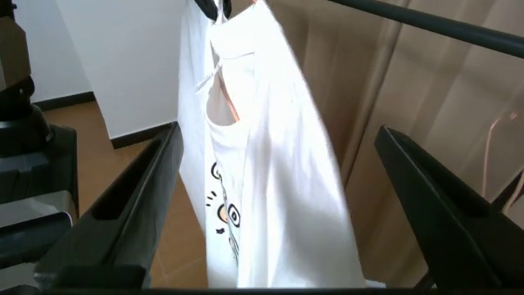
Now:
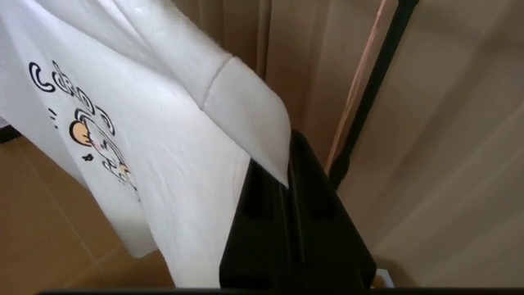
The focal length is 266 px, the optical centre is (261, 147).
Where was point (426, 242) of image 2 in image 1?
out of view
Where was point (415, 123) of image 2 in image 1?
out of view
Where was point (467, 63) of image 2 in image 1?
out of view
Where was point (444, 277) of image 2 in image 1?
out of view
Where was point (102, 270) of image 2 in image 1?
[168, 283]
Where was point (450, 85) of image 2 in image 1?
out of view
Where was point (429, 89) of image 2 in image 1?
out of view
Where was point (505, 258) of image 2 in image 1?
out of view
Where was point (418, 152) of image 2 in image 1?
out of view
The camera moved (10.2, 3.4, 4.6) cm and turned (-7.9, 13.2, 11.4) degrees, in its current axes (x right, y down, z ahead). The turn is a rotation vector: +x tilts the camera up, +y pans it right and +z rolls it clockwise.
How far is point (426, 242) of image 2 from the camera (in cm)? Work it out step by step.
Same point in image 1: out of view, so can't triangulate
Depth ≈ 92.9 cm
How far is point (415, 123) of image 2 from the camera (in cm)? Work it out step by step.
Same point in image 1: out of view, so can't triangulate
Depth ≈ 73.2 cm
